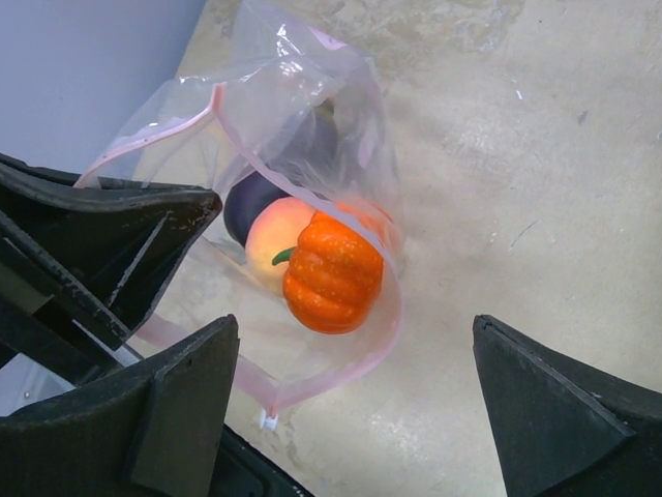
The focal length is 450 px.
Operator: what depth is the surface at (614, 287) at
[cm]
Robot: 29.6
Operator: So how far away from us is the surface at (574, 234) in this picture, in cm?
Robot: 31.5
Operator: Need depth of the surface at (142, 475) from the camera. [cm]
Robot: 8.5
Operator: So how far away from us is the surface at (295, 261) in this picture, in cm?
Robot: 24.7
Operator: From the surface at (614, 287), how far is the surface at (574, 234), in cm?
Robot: 4.6
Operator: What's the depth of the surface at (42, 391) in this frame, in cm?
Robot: 58.6
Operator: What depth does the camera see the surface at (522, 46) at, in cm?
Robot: 36.0
